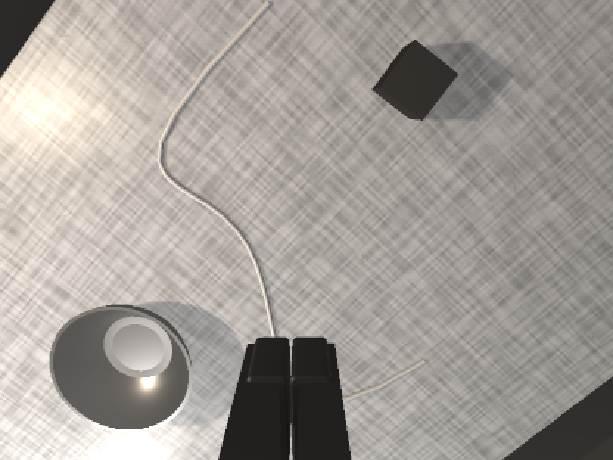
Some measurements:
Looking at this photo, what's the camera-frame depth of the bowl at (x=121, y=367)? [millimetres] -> The depth is 387 mm.
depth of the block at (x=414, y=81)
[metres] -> 0.283 m or so.
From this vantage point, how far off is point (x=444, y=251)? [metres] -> That's 0.358 m.
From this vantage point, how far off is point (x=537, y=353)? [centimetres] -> Point (x=537, y=353) sits about 38.5 cm away.
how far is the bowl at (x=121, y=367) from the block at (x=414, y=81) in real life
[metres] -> About 0.351 m.
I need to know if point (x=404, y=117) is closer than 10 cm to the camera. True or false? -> false
